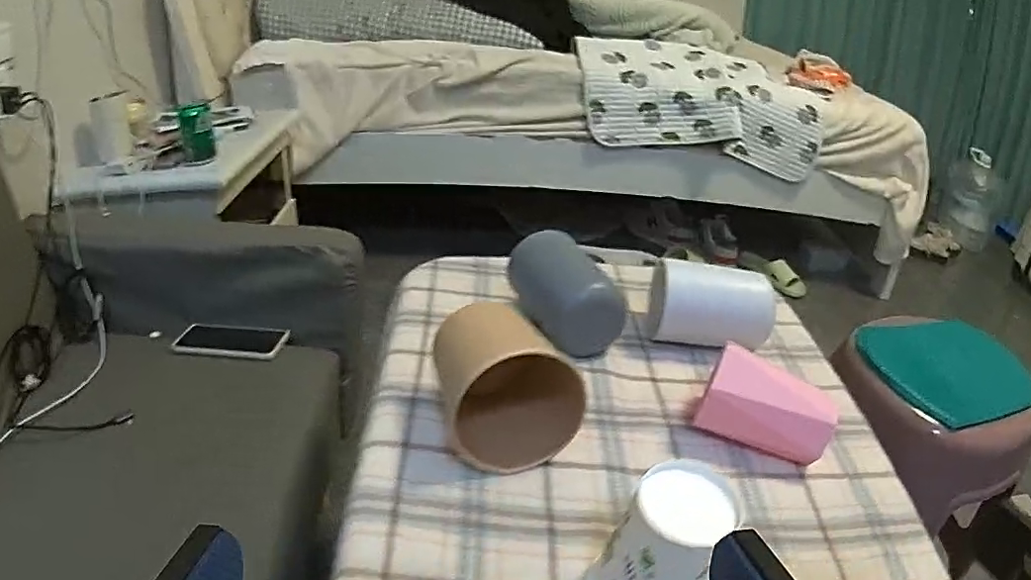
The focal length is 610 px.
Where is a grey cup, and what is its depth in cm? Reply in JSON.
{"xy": [565, 292], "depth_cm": 46.9}
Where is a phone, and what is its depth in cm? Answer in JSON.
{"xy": [213, 341], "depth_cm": 82.5}
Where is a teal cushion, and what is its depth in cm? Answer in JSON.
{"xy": [955, 372], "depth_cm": 56.9}
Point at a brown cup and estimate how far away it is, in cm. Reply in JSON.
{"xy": [510, 395], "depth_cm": 44.6}
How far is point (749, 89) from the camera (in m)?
1.357
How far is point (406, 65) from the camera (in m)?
1.368
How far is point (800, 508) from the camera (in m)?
0.364
